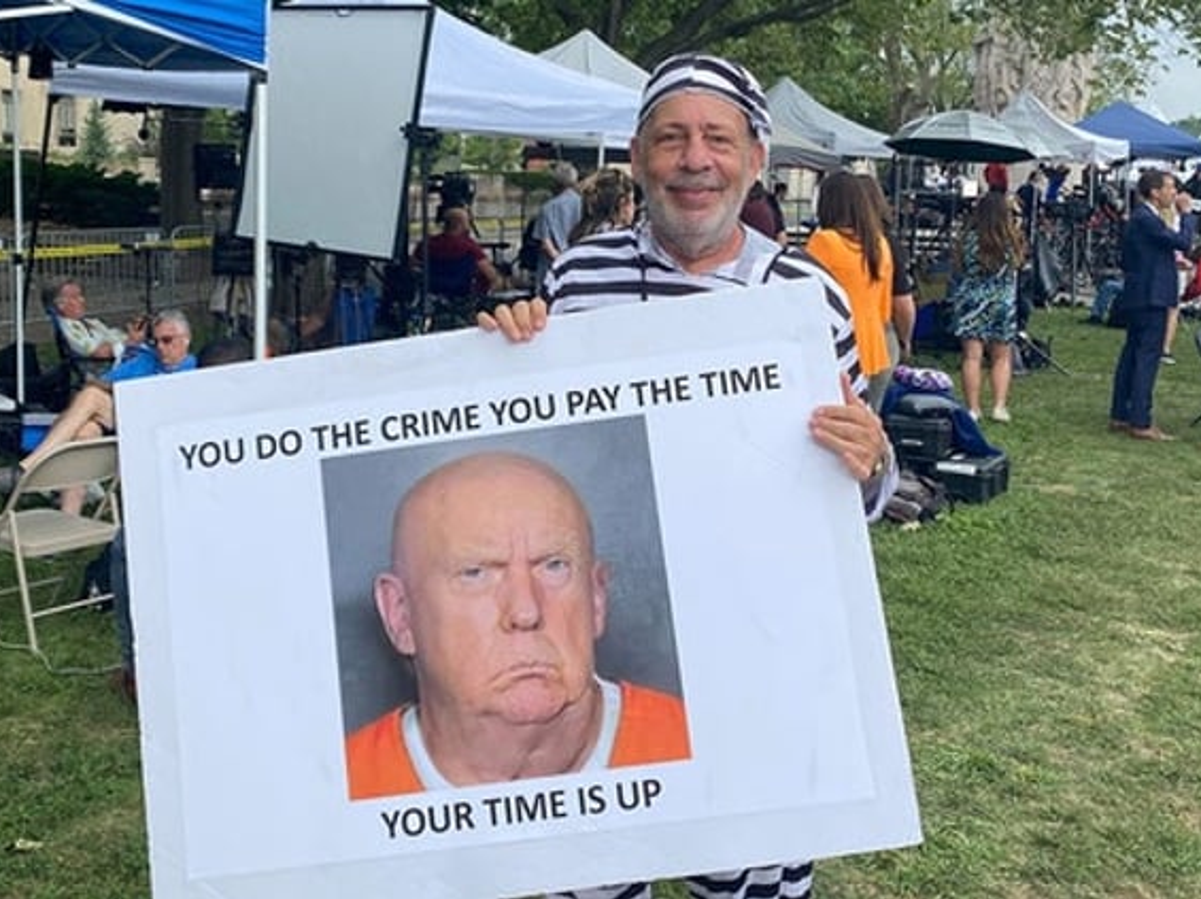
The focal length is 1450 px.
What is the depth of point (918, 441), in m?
8.102
